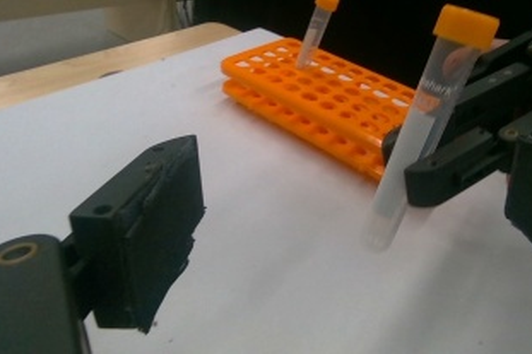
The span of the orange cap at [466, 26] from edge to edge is 1.1 cm.
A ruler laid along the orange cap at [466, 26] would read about 2.0 cm.
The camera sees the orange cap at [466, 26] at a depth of 13.1 cm.
